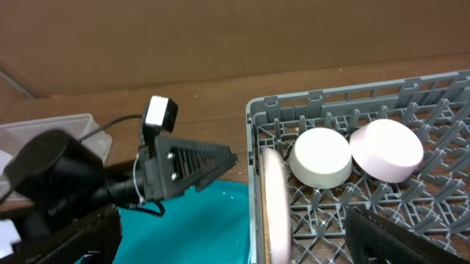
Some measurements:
### Is 0.94 meters more than the distance from the fingertips to the small white bowl at pixel 387,151? (yes/no)
Yes.

